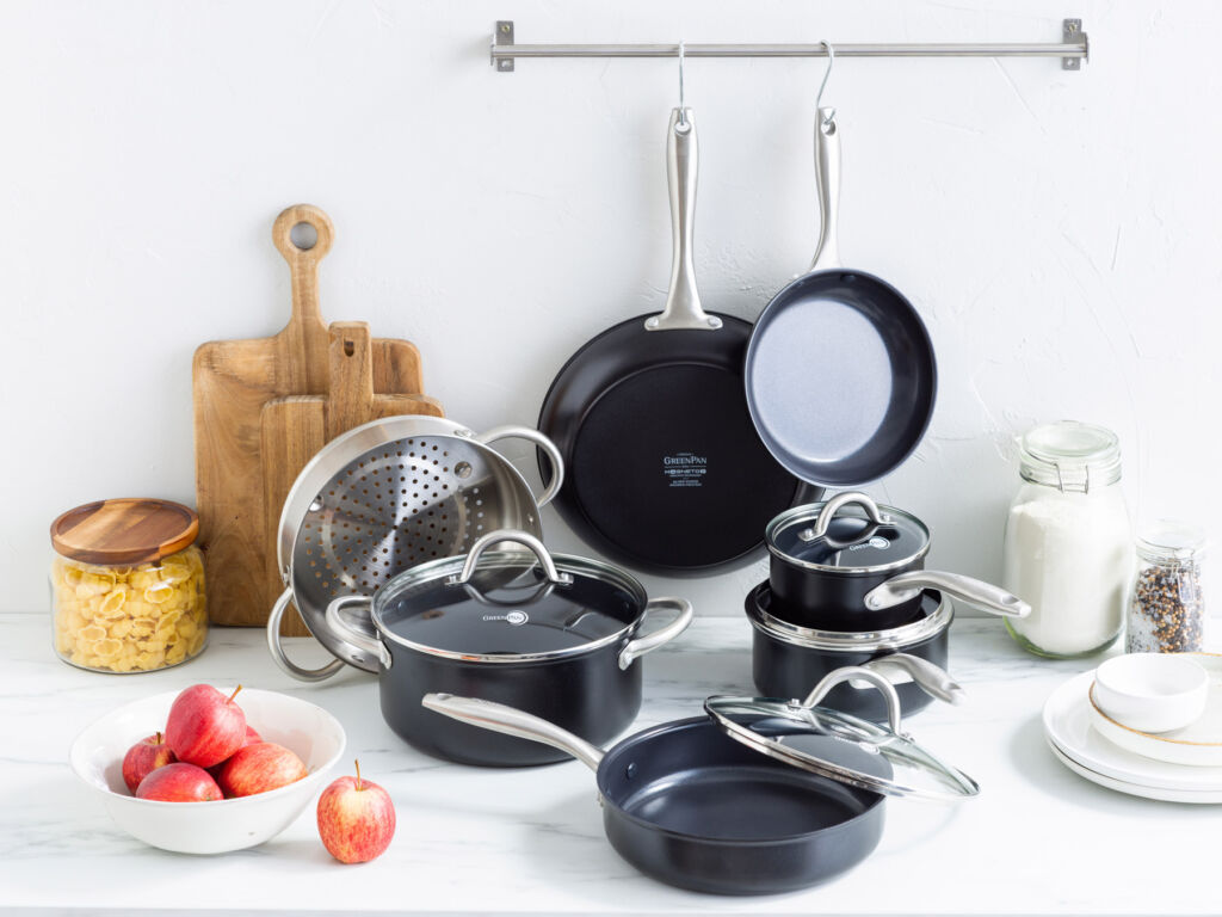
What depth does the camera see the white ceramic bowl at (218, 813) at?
1633 millimetres
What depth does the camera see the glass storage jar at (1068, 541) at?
1951 millimetres
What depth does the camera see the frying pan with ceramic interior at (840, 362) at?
1998 millimetres
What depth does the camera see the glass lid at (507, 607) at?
1844 millimetres
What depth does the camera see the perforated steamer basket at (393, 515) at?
1974 millimetres
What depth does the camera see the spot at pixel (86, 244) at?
1998 millimetres
